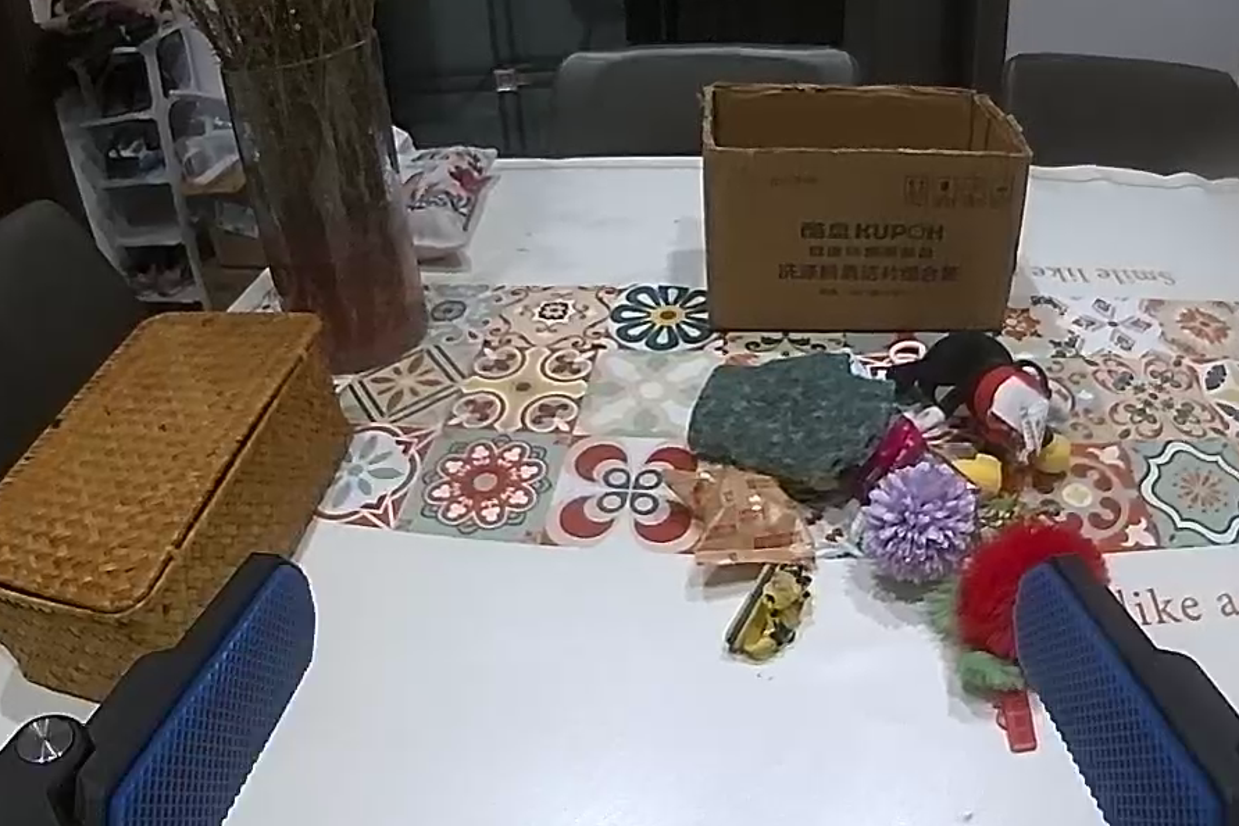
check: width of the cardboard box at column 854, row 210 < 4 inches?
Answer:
no
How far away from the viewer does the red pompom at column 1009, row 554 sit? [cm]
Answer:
37.6 centimetres
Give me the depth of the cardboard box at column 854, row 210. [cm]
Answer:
58.8 centimetres
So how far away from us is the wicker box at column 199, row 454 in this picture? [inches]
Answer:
16.1 inches
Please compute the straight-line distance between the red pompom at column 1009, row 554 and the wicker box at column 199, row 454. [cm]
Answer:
42.0 centimetres
